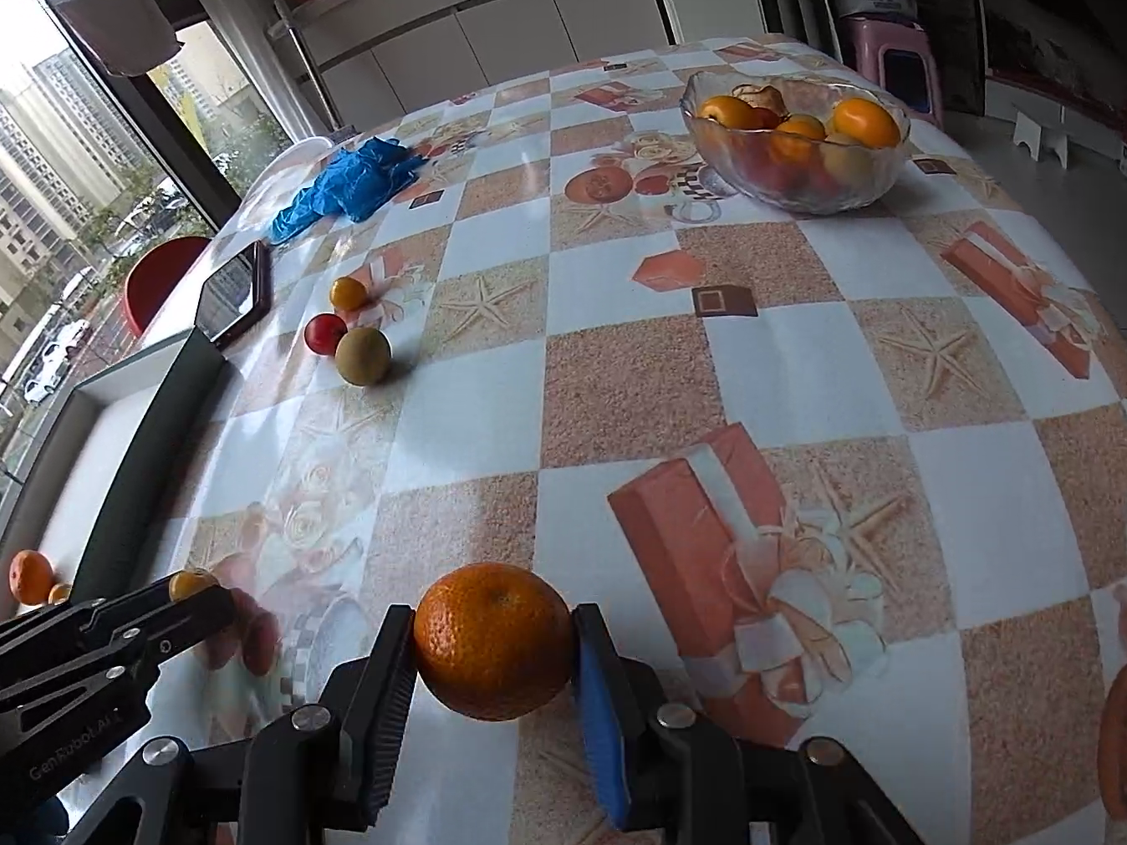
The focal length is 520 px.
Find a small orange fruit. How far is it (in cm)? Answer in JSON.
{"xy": [496, 650], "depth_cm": 10.1}
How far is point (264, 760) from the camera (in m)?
0.063
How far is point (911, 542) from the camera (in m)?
0.111
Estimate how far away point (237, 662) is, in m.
0.179
